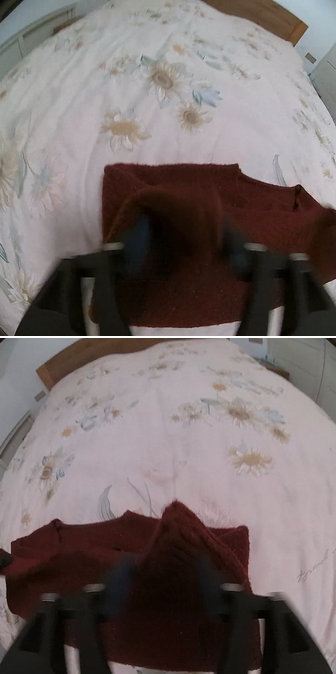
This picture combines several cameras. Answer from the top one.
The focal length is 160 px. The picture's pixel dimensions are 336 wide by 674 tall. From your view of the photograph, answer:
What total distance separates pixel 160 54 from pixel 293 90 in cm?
58.0

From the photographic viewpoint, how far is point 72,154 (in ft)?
0.655

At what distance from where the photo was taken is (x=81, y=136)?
8.43 inches

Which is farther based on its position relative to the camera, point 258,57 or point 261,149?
point 258,57

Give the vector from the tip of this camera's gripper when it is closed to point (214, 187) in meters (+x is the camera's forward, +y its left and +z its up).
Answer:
(0.081, -0.050, 0.014)

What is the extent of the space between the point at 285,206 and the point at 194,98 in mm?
268

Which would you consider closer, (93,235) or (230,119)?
(93,235)

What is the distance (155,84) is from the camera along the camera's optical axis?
0.289 m

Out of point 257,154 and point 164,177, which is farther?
point 257,154

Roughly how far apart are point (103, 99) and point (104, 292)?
282mm

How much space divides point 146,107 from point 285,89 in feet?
1.891

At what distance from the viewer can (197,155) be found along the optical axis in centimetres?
23.5

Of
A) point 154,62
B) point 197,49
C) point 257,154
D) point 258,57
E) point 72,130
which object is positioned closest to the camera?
point 72,130

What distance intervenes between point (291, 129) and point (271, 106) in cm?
8.4

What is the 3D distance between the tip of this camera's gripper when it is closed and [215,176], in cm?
10.4

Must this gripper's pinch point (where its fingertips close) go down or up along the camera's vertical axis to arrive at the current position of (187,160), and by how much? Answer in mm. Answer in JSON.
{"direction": "up", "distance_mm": 51}

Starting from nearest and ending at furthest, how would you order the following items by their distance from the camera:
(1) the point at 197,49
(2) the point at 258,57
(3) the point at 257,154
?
(3) the point at 257,154, (1) the point at 197,49, (2) the point at 258,57

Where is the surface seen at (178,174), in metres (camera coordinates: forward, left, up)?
(0.205, -0.013, -0.009)

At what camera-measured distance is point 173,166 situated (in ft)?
0.680

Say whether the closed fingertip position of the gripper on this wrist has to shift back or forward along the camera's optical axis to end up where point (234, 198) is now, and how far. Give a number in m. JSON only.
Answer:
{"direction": "forward", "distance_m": 0.083}

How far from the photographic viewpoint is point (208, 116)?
27.6cm

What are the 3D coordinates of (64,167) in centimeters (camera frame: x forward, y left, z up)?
(19.0, 14.6, 0.2)

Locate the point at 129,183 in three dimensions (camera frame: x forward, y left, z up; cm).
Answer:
(16.4, 4.1, -1.6)

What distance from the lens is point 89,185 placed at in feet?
0.620

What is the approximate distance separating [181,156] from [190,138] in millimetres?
37

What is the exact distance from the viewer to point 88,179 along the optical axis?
7.55 inches

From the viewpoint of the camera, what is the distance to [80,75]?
0.893ft
